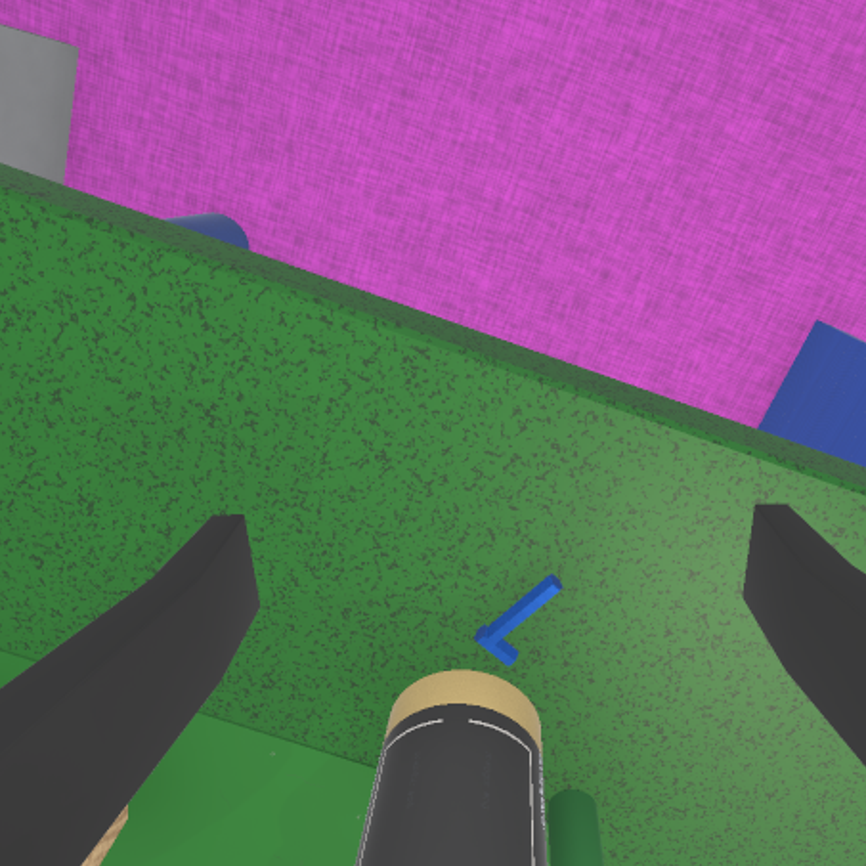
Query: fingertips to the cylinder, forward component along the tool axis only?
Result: 3.8cm
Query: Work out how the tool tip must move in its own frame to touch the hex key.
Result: 0.6cm to the right; 6.6cm down; 5.8cm forward
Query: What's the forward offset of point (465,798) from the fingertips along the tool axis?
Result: 1.7cm
